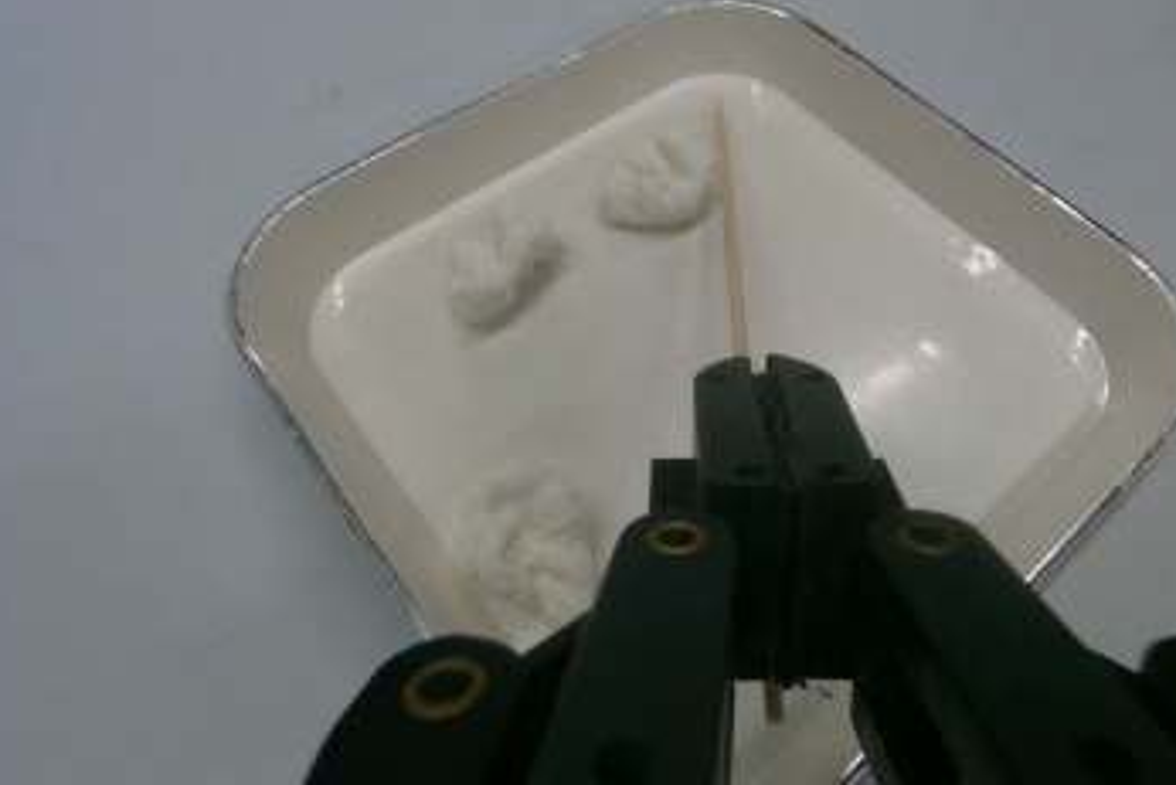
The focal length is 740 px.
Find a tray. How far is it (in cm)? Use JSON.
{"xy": [990, 321], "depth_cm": 16.1}
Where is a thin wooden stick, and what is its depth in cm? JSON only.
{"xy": [722, 127], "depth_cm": 18.8}
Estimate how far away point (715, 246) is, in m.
0.169
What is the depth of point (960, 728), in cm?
5.4
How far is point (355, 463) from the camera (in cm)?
13.5
